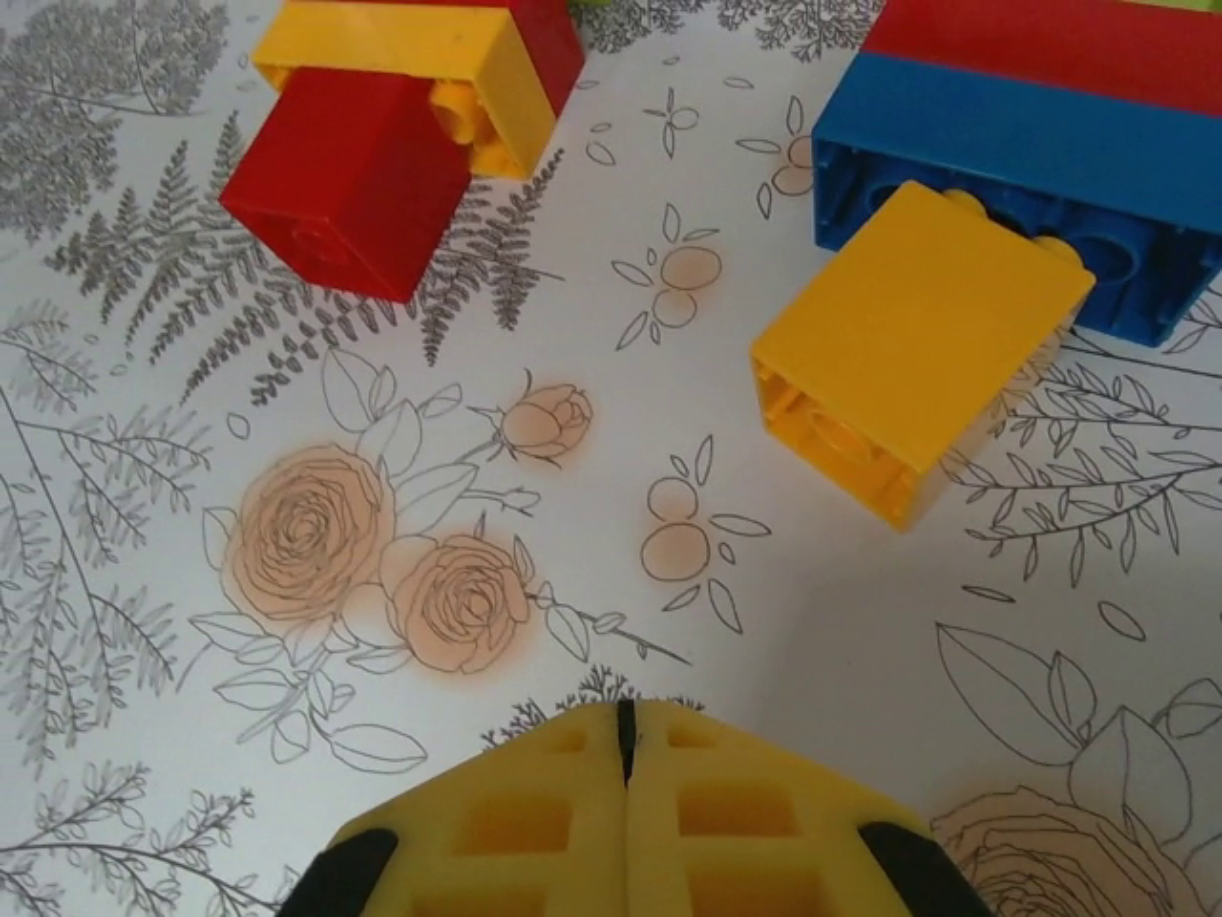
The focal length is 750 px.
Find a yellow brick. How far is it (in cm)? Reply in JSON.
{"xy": [917, 344], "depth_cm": 10.6}
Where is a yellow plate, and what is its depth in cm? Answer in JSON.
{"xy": [409, 56], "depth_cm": 15.7}
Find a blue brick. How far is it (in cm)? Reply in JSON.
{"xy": [1070, 163], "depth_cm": 11.0}
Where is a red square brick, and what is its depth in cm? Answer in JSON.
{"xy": [354, 191], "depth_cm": 15.1}
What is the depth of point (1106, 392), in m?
0.127
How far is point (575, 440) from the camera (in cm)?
15.0
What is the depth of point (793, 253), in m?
0.153
